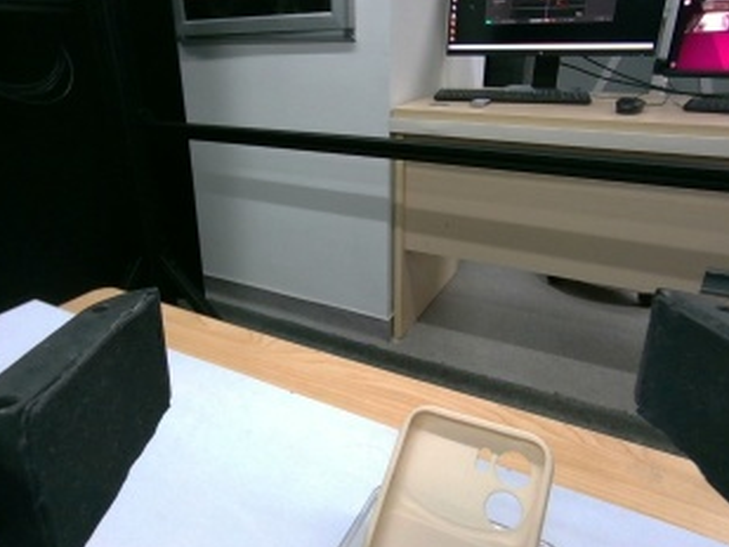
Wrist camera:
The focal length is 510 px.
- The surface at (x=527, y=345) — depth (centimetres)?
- Depth: 165.9 centimetres.
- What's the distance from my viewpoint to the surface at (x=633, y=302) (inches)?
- 75.1 inches.
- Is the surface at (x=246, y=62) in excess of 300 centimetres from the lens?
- No.
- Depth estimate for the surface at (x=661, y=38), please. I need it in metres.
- It's about 1.387 metres away.
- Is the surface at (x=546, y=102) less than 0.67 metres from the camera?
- No.
